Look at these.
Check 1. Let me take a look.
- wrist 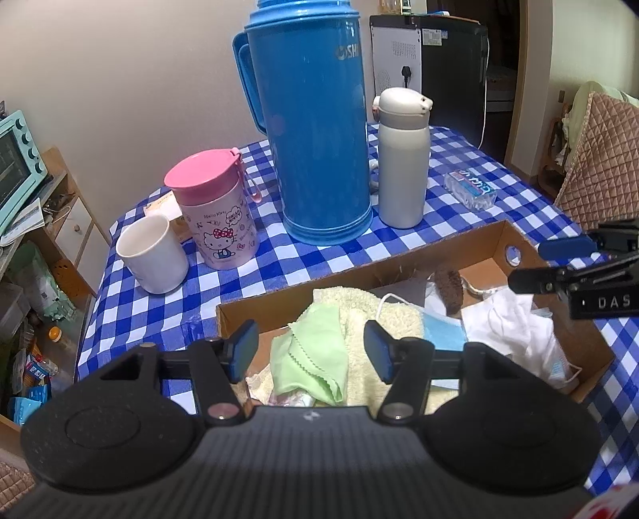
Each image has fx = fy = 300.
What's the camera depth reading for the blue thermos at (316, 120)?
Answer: 0.289m
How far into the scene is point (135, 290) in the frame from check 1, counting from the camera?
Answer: 0.383m
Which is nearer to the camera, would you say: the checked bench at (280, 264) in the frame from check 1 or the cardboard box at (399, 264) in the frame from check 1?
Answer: the cardboard box
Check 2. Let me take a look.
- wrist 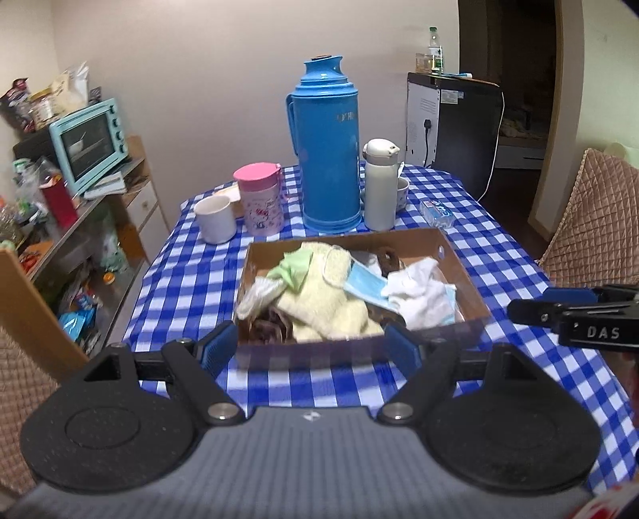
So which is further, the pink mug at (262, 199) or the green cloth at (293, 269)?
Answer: the pink mug
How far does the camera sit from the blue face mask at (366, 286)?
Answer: 0.424m
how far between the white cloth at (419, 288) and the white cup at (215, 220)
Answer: 0.408m
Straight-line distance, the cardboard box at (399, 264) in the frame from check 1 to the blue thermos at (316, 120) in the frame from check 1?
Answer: 0.171m
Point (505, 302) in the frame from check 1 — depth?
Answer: 0.236m
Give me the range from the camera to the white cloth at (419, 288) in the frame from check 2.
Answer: 0.410m
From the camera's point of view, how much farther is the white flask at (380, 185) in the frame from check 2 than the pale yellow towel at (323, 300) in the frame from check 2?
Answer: 0.158m
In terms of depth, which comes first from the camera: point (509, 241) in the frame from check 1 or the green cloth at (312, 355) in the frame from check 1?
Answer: the green cloth at (312, 355) in the frame from check 1
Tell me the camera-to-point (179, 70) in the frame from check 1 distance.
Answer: 0.768m
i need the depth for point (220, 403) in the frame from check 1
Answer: 0.062m
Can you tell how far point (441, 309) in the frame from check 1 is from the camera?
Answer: 0.283m
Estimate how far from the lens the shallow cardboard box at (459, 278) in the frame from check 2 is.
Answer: 0.419m
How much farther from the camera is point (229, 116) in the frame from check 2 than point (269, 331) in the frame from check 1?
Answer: 0.838m
